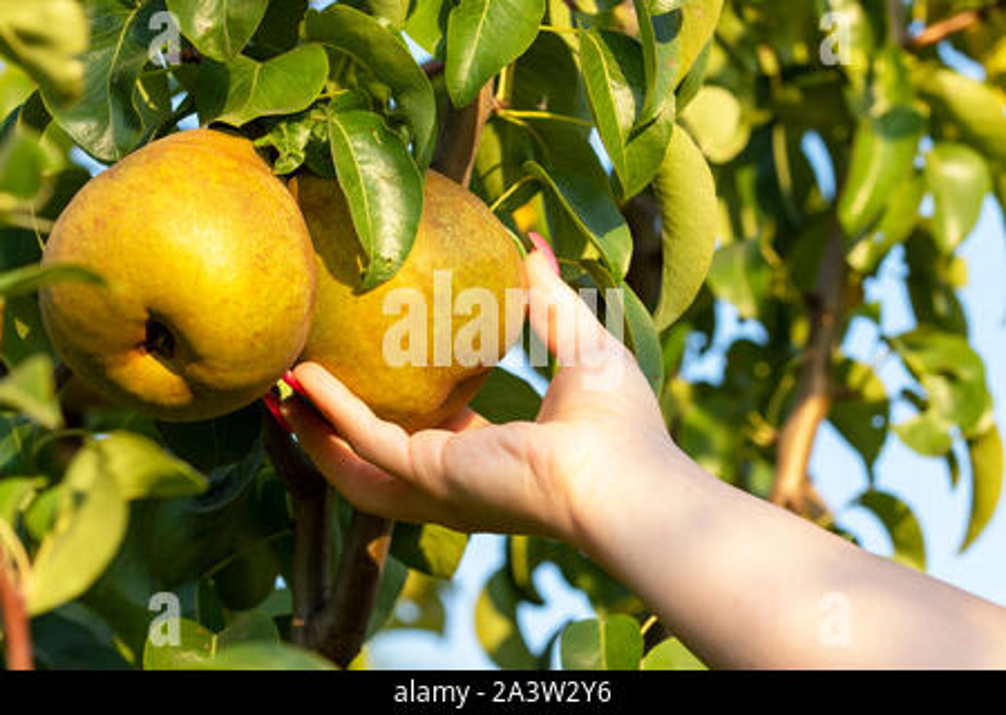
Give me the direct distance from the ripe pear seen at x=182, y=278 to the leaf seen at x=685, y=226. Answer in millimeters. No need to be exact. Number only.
220

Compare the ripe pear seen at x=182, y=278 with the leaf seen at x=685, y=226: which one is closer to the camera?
ripe pear

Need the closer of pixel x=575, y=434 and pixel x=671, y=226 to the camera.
pixel x=575, y=434

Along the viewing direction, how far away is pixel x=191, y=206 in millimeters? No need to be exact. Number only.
600

